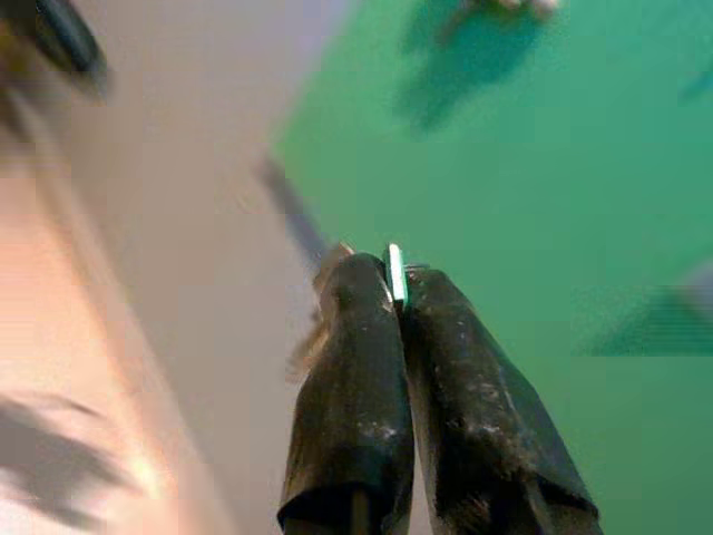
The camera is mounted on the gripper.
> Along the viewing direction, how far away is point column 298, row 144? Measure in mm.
Around 381 mm.
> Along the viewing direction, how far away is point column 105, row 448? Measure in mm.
Around 741 mm.
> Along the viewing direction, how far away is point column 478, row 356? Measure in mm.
Around 64 mm.
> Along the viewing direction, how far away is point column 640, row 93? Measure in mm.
Around 206 mm.
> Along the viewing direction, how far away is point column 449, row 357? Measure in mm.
Around 65 mm.
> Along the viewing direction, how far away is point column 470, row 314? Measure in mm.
Around 75 mm.
